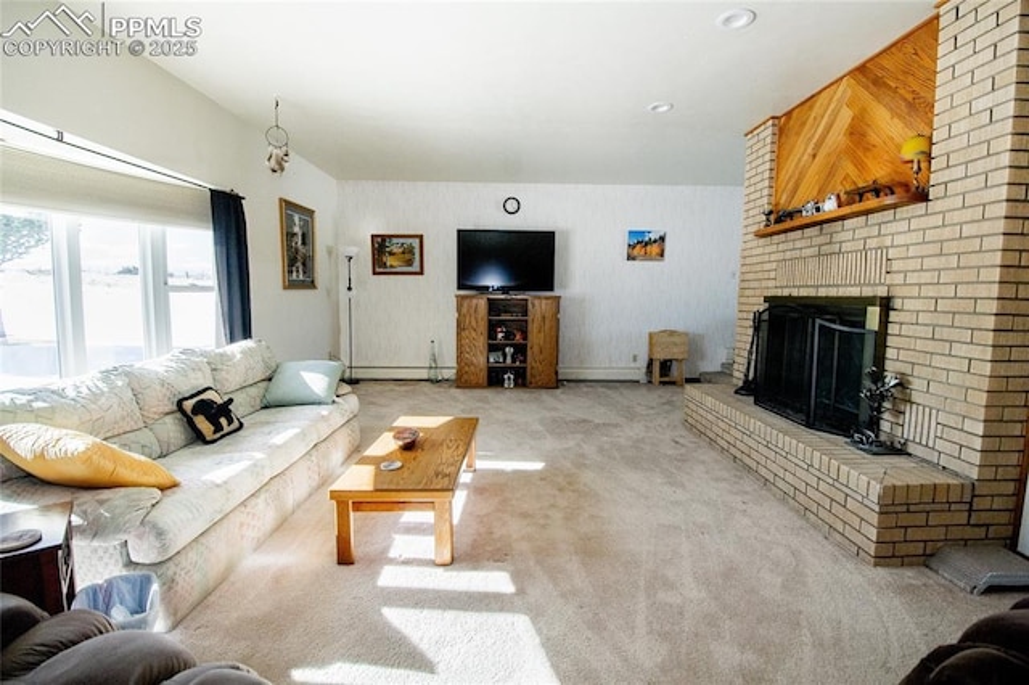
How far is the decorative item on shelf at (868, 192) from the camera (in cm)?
255.2
